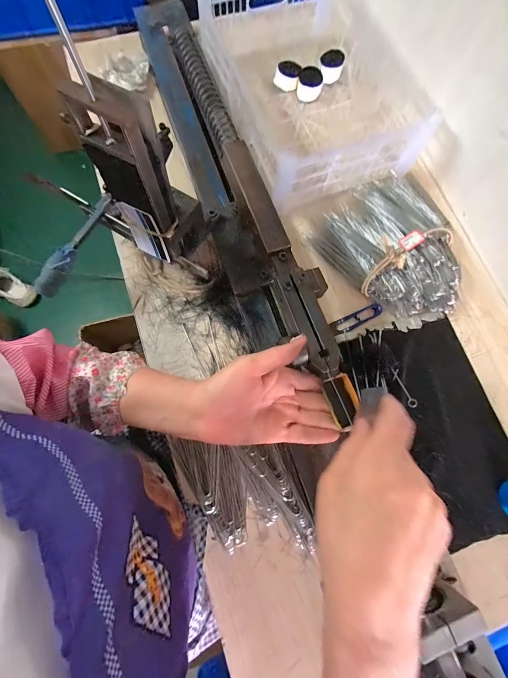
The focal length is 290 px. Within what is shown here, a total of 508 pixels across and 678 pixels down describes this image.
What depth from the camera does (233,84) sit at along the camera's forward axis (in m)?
0.553

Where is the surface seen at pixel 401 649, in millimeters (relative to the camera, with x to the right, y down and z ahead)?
(76, 162, 149)

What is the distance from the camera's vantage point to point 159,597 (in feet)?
0.716

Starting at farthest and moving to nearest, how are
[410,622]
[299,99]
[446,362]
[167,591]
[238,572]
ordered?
[299,99], [446,362], [238,572], [167,591], [410,622]

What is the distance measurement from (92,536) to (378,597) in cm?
17.4

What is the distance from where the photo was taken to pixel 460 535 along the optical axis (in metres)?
0.395

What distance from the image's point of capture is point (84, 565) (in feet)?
0.569

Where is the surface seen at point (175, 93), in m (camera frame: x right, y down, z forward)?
(-0.144, -0.445, 0.548)

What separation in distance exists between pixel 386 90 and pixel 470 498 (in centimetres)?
69.7

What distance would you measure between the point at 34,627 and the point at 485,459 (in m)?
0.533

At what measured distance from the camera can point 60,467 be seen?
19.7 centimetres

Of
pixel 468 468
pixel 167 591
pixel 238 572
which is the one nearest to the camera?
pixel 167 591

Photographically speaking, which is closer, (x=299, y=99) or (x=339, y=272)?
(x=339, y=272)

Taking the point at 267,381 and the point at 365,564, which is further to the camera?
the point at 267,381

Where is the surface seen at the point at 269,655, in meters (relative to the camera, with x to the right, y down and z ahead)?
(0.019, 0.392, 0.352)

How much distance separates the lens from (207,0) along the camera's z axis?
52.4 cm

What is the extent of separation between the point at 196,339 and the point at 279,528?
0.296 metres

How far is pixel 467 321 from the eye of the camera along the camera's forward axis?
1.625 feet

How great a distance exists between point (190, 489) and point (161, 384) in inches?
7.41

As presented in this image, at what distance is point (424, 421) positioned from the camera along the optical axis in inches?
17.31

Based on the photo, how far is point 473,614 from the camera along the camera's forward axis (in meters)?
0.228

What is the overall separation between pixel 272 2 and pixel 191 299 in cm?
58.0

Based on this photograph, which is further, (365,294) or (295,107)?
(295,107)
